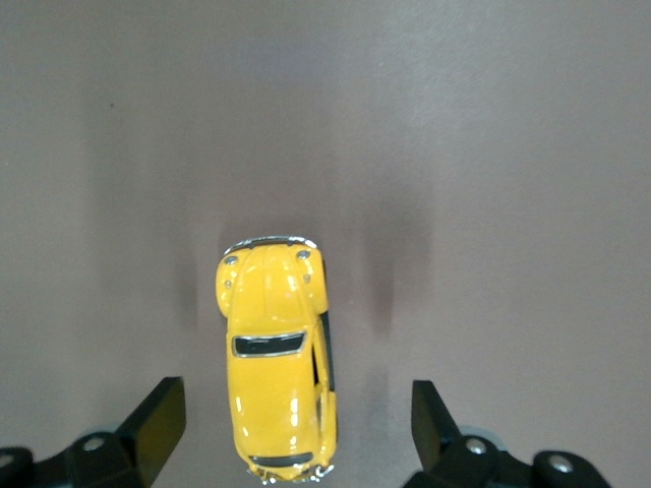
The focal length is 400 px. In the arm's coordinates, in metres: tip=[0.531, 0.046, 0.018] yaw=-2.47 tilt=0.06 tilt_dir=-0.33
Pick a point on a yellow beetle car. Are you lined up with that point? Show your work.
Yellow beetle car: at (277, 362)
Where the gripper would land: (302, 388)
Offset right in the picture: about -0.008 m
Offset up in the picture: about 0.015 m
Picture right, in the arm's axes = (cos(yaw), sin(yaw)) = (cos(-2.47), sin(-2.47)) = (-0.783, -0.622)
Picture up, in the arm's axes = (-sin(yaw), cos(yaw)) = (0.622, -0.783)
Move = offset right * picture right + offset up * picture up = -0.008 * (-0.783, -0.622) + 0.015 * (0.622, -0.783) = (0.016, -0.007) m
Goal = tip + move = (0.531, 0.046) + (0.016, -0.007) = (0.547, 0.039) m
Distance to move = sqrt(0.016^2 + (-0.007)^2) = 0.017 m
Lined up (within 0.02 m)? 0.017 < 0.02, so yes
